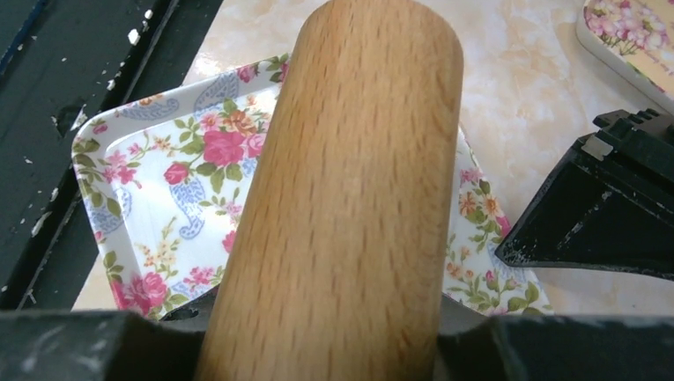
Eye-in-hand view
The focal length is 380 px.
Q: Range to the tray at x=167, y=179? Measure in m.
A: 0.223m
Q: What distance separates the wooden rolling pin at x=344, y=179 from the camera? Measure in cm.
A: 7.2cm
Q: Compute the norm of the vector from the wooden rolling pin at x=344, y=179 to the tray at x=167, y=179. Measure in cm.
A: 18.2cm
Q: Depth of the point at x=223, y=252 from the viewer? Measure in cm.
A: 21.7cm
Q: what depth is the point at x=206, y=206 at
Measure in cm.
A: 22.2cm
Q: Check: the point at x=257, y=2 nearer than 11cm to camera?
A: no
